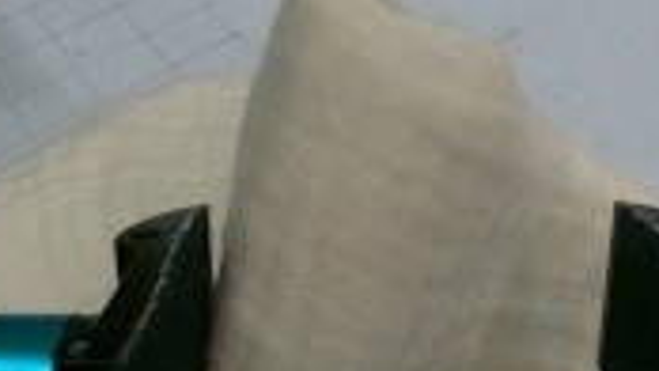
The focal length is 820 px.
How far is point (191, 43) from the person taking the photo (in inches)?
10.23

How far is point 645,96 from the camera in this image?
8.87 inches

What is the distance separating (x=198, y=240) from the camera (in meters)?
0.109

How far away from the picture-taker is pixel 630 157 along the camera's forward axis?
21.3 centimetres

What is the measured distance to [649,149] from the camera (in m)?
0.213

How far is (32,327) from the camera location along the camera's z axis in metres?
0.078

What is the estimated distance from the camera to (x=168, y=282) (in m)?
0.086

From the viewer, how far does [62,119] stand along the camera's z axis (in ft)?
0.802

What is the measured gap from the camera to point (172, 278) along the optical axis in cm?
8.9
